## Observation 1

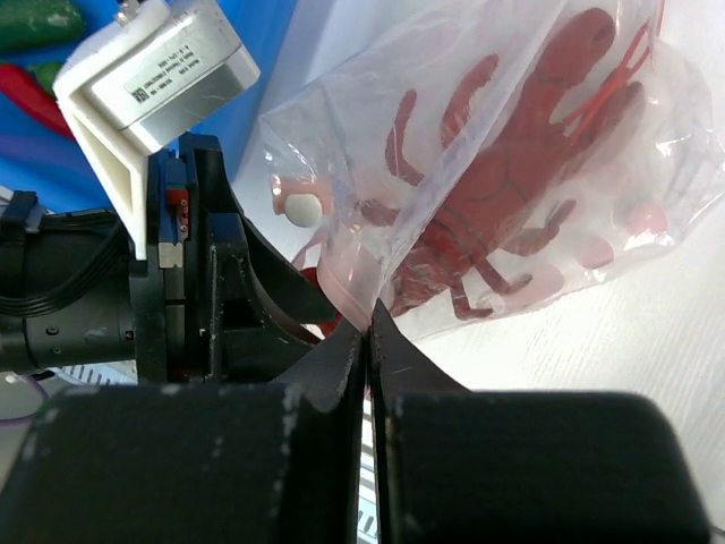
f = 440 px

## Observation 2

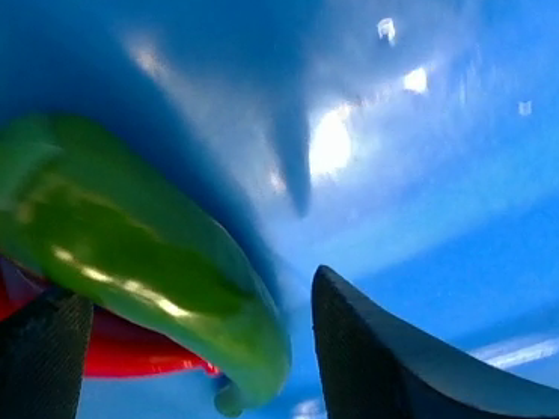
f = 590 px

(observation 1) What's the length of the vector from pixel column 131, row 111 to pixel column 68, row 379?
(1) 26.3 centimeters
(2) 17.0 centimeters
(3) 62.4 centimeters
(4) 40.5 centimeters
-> (4)
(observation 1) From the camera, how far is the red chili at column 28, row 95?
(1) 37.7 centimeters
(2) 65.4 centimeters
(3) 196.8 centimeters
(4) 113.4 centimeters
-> (1)
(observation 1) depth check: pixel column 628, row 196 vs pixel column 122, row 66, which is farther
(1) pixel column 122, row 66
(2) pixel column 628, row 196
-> (2)
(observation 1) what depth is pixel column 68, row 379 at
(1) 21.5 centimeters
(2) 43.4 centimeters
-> (2)
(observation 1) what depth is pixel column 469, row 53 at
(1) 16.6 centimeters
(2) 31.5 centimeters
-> (2)
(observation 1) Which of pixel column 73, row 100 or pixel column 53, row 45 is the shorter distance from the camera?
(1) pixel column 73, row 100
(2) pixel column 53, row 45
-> (1)
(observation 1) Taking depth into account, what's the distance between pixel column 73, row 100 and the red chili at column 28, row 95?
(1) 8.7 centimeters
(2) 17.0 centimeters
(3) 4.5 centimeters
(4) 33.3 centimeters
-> (4)
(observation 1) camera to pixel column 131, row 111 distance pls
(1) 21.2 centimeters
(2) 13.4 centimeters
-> (2)
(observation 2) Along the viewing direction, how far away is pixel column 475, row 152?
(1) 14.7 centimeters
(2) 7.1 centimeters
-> (1)
